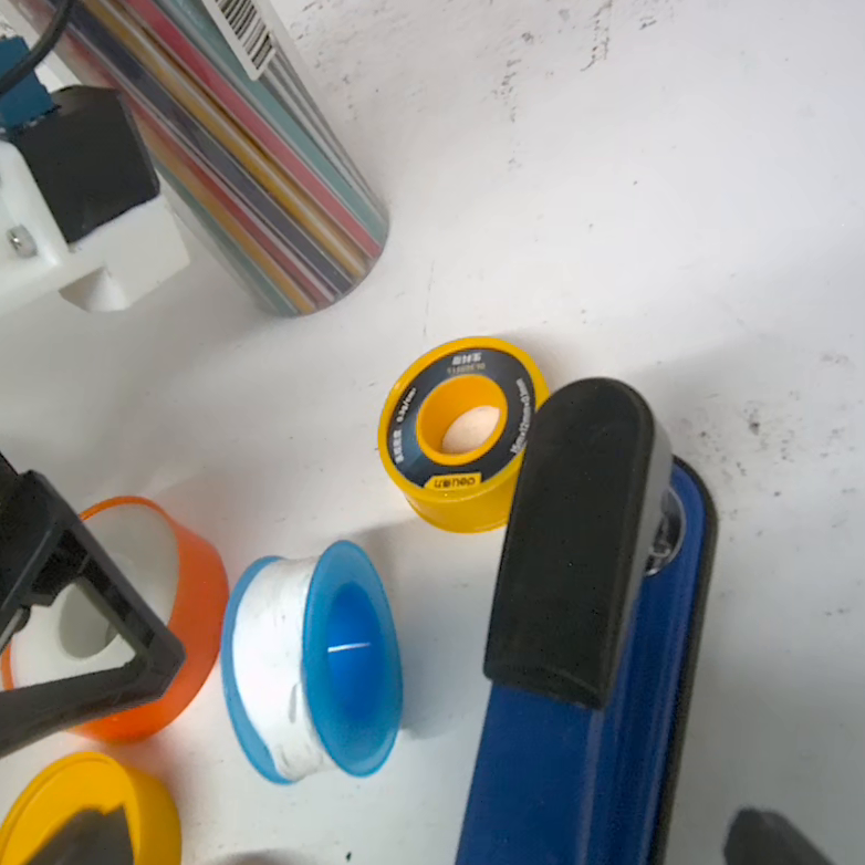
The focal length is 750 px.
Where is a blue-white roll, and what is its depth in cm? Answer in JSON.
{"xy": [310, 659], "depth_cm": 17.0}
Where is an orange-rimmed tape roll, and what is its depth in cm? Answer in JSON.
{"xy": [170, 562], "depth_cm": 23.3}
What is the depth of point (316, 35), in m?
0.41
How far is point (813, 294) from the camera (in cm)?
21.6
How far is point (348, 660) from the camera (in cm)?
18.7
